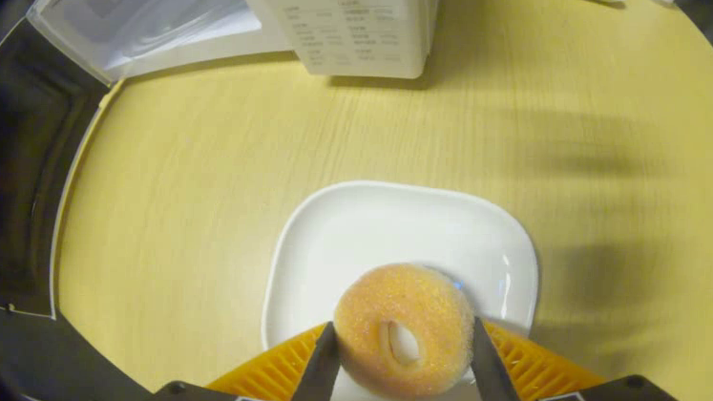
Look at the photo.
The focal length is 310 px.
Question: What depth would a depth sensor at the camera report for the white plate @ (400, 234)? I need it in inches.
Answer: Around 6.4 inches

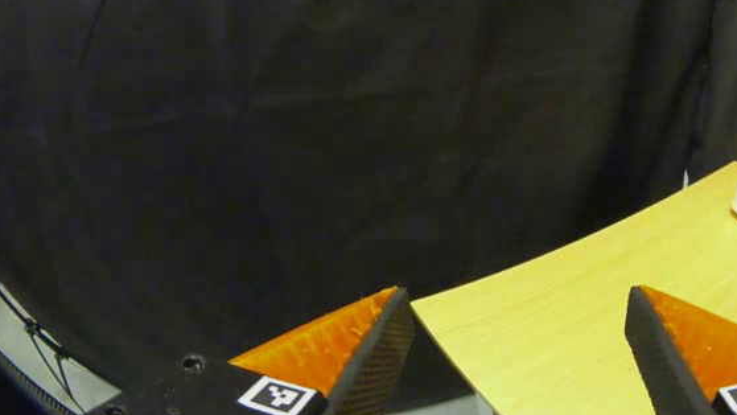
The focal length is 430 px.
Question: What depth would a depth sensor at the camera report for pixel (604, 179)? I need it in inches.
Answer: Around 27.3 inches

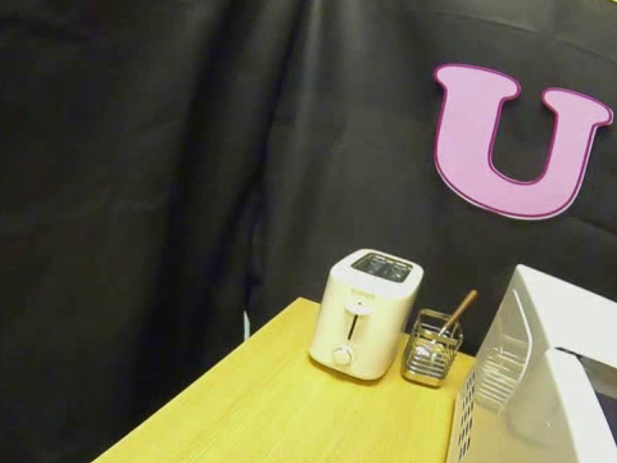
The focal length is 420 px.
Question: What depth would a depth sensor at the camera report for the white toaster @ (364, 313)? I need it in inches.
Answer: Around 20.9 inches

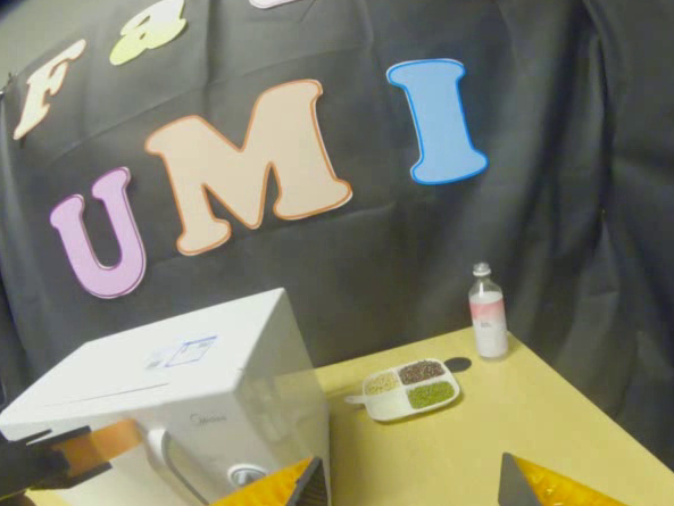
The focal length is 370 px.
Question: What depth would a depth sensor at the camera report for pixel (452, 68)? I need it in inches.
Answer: Around 24.5 inches

